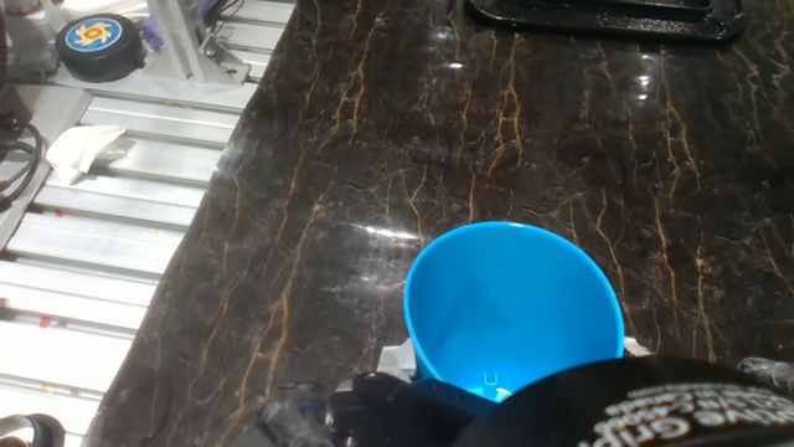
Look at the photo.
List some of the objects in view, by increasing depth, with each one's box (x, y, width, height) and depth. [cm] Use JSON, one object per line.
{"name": "white paper piece", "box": [46, 125, 79, 59], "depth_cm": 45.3}
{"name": "black round puck", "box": [56, 14, 89, 68], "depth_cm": 50.6}

